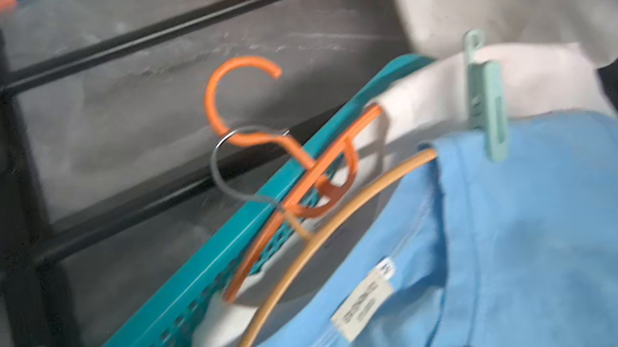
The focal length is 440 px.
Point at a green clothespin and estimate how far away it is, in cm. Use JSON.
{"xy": [486, 89], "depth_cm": 26.8}
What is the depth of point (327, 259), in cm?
26.5
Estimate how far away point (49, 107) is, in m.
0.42
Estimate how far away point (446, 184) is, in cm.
26.5
